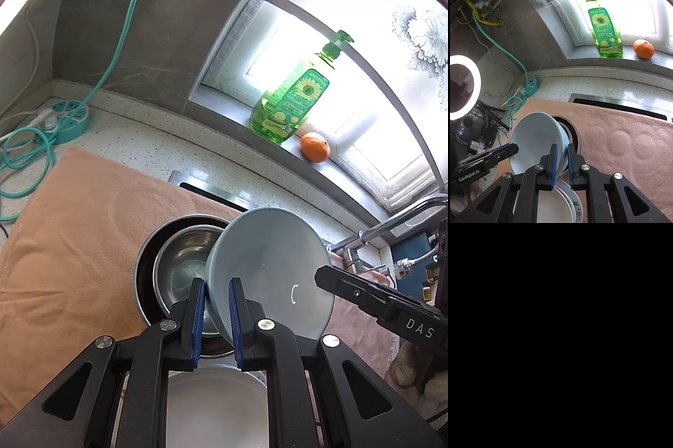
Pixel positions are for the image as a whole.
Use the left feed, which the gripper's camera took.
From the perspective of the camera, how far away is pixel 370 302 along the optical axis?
0.11 meters

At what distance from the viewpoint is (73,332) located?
16.6 cm

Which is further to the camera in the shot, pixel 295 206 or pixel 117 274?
pixel 295 206

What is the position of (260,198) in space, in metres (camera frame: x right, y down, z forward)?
(0.079, -0.052, 0.443)

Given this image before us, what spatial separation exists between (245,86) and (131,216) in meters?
0.39

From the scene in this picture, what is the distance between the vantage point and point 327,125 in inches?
19.06

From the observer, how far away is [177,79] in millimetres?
322

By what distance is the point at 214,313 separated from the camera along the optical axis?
0.374ft

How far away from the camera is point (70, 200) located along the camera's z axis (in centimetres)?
22.6

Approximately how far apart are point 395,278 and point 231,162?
0.66 m

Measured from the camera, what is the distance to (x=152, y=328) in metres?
0.07

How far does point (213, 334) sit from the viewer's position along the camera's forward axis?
0.578 feet

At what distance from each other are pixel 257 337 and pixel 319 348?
2.5 cm

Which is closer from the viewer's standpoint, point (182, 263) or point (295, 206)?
point (182, 263)

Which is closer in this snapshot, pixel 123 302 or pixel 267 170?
pixel 123 302

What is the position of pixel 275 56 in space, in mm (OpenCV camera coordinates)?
(121, -384, 364)
